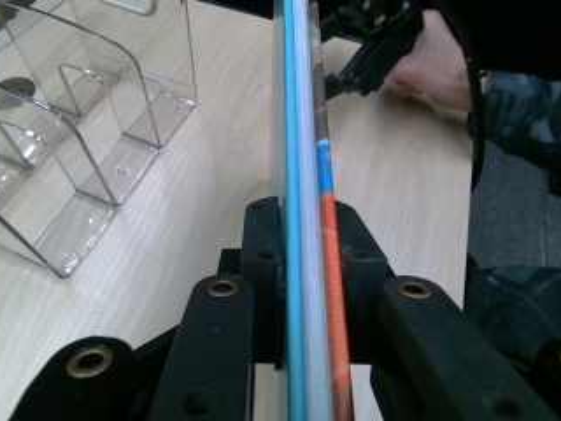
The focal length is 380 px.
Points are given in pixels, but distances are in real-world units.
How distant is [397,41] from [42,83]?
348mm

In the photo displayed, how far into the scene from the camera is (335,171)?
1.326 feet

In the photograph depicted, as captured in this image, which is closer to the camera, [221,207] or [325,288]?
[325,288]

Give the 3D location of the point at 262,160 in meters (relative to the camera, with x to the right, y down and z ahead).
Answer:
(-0.020, -0.053, 0.403)

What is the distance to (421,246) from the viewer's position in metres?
0.369

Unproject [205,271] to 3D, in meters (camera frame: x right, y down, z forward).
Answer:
(-0.066, 0.054, 0.335)

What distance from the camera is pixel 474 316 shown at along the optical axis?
1.252 ft

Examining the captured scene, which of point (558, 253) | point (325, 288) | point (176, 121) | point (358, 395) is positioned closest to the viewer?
point (325, 288)

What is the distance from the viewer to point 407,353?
6.2cm

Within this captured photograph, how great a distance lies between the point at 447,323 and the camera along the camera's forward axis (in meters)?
0.064

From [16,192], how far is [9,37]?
0.141 meters

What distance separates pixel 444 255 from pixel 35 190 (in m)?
0.398

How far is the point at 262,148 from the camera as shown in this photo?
0.411 metres

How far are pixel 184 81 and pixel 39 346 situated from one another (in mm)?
286

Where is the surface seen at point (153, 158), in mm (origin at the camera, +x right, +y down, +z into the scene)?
(-132, -54, 389)

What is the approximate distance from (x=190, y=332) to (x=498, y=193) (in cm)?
134.8

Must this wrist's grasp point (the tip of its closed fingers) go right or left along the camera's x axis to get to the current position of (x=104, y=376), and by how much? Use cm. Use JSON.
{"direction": "left", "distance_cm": 3.1}

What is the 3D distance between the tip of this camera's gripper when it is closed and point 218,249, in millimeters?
242

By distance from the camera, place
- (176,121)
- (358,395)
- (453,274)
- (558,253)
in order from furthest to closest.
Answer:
1. (558,253)
2. (176,121)
3. (453,274)
4. (358,395)

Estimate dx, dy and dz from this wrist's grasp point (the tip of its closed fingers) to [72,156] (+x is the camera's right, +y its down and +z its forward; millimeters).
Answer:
(-174, -51, 188)

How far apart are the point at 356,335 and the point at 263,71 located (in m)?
0.441

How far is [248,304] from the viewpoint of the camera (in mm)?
68

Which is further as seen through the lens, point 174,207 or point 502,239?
point 502,239

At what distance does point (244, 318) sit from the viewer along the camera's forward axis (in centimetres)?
6.5

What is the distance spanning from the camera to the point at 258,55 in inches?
19.13

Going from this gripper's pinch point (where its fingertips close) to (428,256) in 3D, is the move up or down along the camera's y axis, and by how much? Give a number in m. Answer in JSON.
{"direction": "down", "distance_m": 0.036}

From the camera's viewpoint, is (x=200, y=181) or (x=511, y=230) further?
(x=511, y=230)
